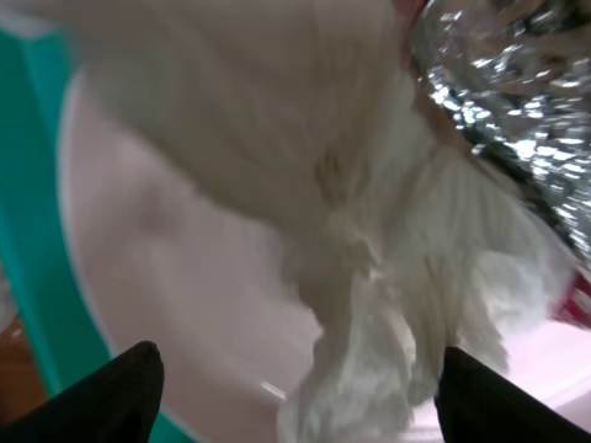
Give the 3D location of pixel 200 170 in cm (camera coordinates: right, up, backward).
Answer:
(-2.9, 1.6, -12.3)

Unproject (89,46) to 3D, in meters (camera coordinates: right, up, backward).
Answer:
(-0.059, 0.050, -0.113)

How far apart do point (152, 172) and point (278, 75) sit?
5.1 cm

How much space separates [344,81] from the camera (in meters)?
0.11

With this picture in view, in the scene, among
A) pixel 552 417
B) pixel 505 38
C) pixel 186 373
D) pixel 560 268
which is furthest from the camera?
pixel 186 373

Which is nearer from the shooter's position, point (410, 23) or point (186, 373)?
point (410, 23)

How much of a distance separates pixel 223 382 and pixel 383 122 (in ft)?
0.34

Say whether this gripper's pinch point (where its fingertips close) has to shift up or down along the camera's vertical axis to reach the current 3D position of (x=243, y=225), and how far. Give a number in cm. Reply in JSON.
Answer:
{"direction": "up", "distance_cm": 3.3}

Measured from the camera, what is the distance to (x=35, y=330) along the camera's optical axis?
13.6 cm

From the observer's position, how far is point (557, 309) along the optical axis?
0.400ft

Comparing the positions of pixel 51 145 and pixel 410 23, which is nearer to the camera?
pixel 410 23

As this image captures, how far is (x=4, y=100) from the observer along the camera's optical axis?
0.378 feet

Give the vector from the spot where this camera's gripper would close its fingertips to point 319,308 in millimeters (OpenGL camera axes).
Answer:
(7, 6, -34)

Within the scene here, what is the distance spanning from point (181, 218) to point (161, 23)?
58 millimetres

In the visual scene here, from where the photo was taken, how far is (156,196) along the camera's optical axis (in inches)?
5.17

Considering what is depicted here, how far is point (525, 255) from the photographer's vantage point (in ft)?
0.38

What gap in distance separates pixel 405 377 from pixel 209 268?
0.237ft

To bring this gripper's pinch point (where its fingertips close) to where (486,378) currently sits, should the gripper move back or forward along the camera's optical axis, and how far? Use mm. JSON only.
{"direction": "back", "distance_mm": 20}

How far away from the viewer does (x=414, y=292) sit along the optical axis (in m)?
0.12

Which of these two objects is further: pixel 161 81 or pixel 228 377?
pixel 228 377

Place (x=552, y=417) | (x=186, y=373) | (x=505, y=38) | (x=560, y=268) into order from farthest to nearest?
(x=186, y=373) → (x=560, y=268) → (x=505, y=38) → (x=552, y=417)

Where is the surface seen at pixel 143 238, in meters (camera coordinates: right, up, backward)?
(-0.050, -0.006, -0.133)

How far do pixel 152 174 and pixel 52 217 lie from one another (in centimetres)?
3.5

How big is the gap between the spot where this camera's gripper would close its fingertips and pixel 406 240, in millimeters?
48

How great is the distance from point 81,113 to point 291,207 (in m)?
0.07

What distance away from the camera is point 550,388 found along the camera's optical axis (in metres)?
0.14

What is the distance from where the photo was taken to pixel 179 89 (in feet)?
0.38
